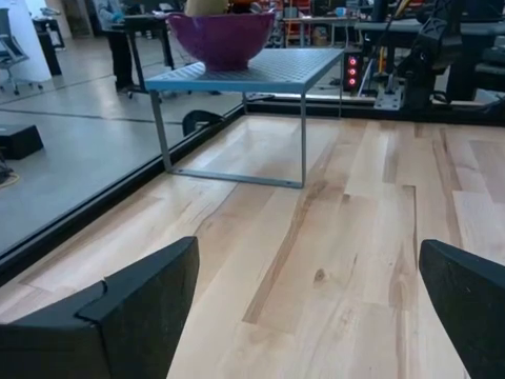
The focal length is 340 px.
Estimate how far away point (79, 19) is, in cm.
419.6
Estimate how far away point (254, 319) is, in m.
0.35
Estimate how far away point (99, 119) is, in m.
2.76
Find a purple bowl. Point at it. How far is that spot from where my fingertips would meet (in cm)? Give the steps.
Where the fingertips would meet: at (311, 252), depth ≈ 11.0 cm
Purple bowl: at (222, 38), depth ≈ 52.5 cm
Forward = object depth - fingertip depth = 52.5 - 11.0 = 41.5 cm
Right of the fingertips ≈ -9.9 cm
Down from the fingertips ≈ -25.7 cm
Straight-line distance = sqrt(forward^2 + right^2 + down^2) = sqrt(41.5^2 + (-9.9)^2 + (-25.7)^2) = 49.8 cm
